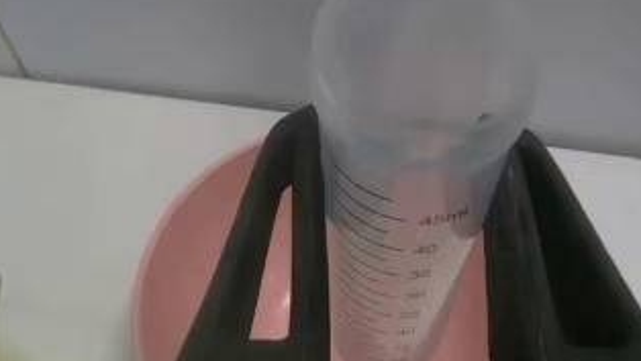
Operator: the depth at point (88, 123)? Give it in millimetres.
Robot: About 383 mm
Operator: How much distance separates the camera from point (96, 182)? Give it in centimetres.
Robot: About 35.8 cm
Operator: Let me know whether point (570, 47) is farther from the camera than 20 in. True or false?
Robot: False
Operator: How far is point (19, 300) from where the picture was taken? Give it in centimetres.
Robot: About 31.8 cm
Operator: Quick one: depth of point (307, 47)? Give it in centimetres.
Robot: About 34.0 cm
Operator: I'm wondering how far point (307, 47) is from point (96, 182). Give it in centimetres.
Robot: About 13.3 cm
